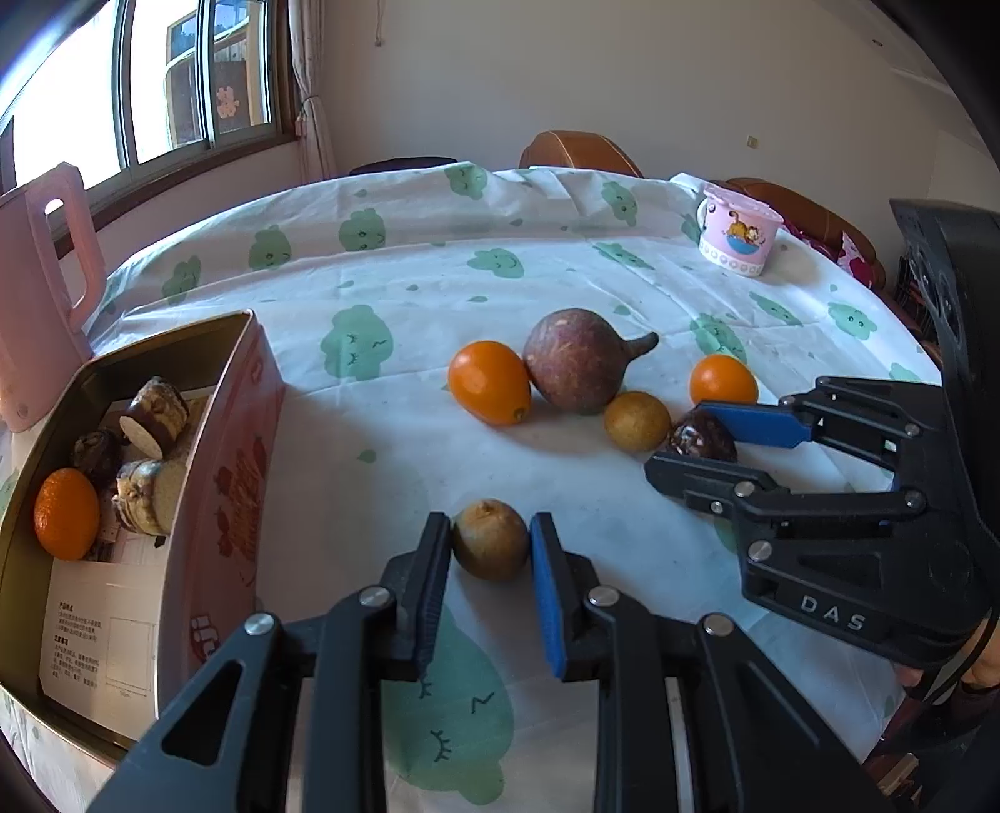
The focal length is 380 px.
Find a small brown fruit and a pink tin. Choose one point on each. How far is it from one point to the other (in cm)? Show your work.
Small brown fruit: at (489, 548), depth ≈ 10.9 cm
Pink tin: at (232, 476), depth ≈ 11.5 cm
Difference across the image ≈ 9.5 cm
Depth difference = 11.5 - 10.9 = 0.6 cm
Distance = √(difference across the image² + depth difference²) = √(9.5² + 0.6²) = 9.5 cm
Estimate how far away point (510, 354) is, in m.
0.161
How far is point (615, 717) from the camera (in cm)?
4.6
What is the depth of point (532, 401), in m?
0.180
